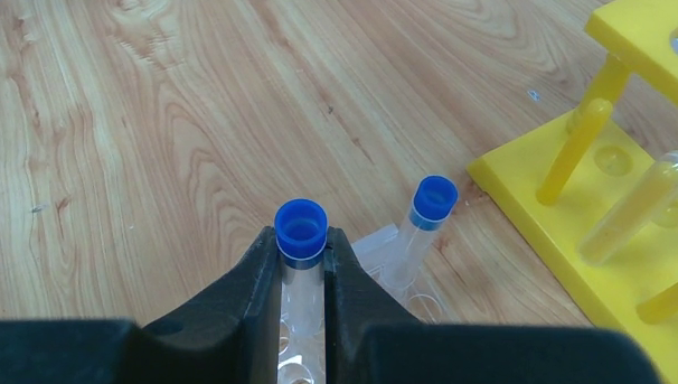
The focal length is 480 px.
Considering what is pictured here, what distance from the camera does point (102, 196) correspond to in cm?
26.5

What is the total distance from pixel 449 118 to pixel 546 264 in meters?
0.097

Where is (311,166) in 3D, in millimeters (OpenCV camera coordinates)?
(-15, -14, 267)

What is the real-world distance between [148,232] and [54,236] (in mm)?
53

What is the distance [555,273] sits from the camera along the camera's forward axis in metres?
0.227

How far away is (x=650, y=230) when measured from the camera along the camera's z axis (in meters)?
0.221

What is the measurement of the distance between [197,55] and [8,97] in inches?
5.03

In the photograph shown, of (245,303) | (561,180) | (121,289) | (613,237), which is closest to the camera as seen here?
(245,303)

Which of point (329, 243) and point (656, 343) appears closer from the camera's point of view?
point (329, 243)

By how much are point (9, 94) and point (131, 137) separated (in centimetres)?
10.2

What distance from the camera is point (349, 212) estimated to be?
0.251 meters

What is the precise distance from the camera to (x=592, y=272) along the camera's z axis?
21.4 cm

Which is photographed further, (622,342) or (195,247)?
(195,247)

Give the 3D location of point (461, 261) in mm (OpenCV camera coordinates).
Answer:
(59, 33, 234)

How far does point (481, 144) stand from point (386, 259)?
10.2 centimetres

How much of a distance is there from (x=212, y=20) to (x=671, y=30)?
269 mm

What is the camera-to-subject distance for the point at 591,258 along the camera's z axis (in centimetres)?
21.1

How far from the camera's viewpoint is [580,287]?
216 mm

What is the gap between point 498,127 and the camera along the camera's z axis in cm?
27.2

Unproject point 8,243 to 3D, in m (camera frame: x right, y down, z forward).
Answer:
(-0.179, 0.028, 0.254)

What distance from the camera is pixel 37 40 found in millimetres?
333

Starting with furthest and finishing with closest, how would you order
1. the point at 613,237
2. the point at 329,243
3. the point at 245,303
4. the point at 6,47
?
the point at 6,47 > the point at 613,237 > the point at 329,243 > the point at 245,303

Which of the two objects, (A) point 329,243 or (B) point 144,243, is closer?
(A) point 329,243
